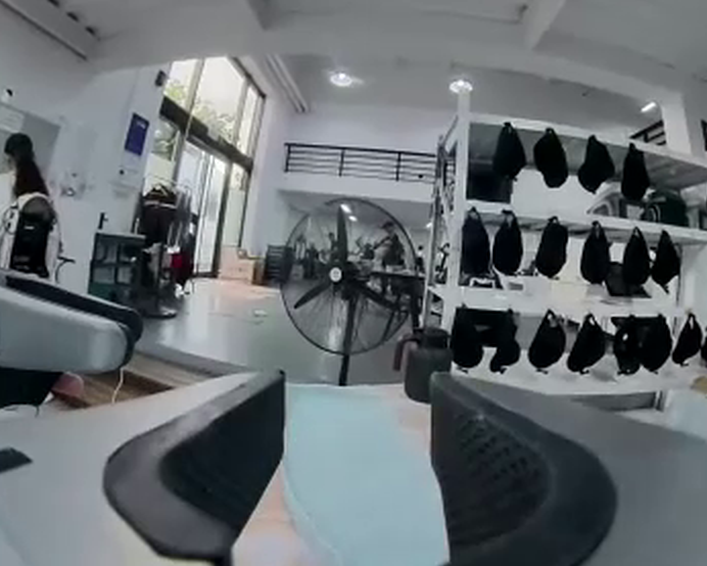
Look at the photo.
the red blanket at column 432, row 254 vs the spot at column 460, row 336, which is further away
Not in this picture.

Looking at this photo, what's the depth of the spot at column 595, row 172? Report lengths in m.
Approximately 1.17 meters.

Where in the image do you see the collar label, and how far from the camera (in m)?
Not in view.

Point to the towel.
column 362, row 491

